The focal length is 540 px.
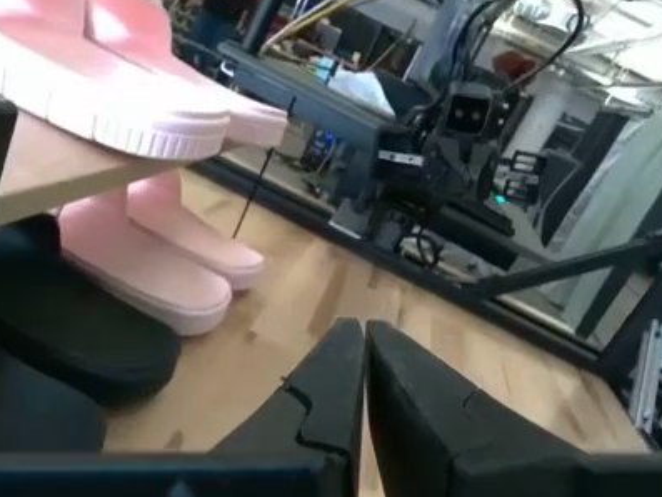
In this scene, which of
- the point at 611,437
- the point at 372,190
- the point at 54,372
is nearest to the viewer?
the point at 54,372

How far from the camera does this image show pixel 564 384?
0.625 m

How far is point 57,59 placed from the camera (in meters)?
0.277

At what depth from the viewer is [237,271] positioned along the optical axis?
0.464 m

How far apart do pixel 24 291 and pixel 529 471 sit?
352mm

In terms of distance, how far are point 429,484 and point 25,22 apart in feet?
1.185

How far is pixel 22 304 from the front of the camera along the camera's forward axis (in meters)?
0.317

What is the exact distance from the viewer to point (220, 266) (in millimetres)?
457

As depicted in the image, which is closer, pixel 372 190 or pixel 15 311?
pixel 15 311

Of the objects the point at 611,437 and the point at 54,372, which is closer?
the point at 54,372

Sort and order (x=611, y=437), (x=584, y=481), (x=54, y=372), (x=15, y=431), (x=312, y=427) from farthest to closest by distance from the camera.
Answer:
(x=611, y=437) → (x=54, y=372) → (x=15, y=431) → (x=312, y=427) → (x=584, y=481)

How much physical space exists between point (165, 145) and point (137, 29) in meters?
0.175

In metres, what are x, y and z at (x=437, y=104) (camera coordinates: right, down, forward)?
(0.112, -0.153, 0.574)

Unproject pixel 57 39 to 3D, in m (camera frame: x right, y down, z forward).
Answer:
(-0.168, -0.129, 0.324)

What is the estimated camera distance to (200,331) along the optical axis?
0.388m

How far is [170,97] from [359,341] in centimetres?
24.4

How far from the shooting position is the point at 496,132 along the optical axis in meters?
0.545

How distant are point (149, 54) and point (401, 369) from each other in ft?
1.269

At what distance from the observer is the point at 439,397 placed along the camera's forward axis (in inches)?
2.84

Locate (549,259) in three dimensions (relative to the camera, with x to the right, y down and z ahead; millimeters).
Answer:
(312, 15, 780)

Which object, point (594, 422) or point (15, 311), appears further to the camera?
point (594, 422)

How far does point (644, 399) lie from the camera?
27.63 inches
